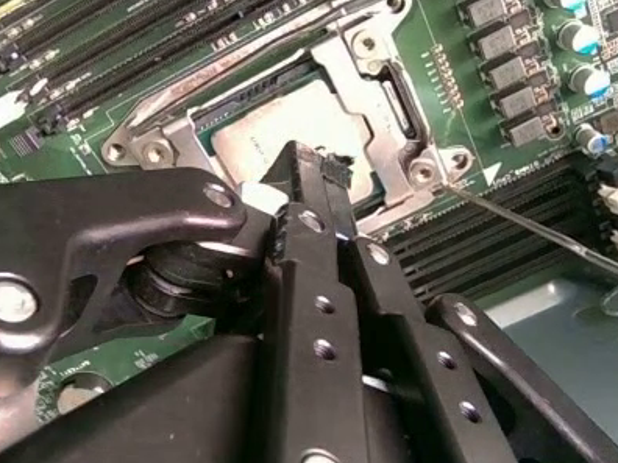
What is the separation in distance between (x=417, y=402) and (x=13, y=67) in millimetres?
138

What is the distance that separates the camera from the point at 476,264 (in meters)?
0.225

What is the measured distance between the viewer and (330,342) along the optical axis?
0.088 m

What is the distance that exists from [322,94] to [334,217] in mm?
60

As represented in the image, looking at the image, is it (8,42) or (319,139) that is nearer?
(8,42)

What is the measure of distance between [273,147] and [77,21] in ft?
0.217

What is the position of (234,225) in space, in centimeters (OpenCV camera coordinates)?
(-1.3, -0.1, 11.1)

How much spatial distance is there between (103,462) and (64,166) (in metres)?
0.144

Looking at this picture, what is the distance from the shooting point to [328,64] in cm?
17.5

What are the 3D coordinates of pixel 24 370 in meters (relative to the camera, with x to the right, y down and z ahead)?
(-0.032, 0.016, 0.068)

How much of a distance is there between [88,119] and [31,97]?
20 mm

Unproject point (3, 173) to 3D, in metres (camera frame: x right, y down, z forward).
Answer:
(-0.096, -0.018, 0.187)

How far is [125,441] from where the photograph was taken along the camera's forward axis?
0.216 feet

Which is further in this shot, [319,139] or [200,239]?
[319,139]

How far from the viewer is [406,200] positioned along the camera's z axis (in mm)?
203

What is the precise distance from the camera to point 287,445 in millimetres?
68

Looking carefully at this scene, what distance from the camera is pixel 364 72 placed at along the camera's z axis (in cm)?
18.3

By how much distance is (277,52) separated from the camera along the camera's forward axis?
179 mm

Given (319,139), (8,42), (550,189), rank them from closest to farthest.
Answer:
(8,42), (319,139), (550,189)

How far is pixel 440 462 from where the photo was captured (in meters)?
0.080

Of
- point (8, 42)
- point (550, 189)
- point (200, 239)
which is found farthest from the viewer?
point (550, 189)

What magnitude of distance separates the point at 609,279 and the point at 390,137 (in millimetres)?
100
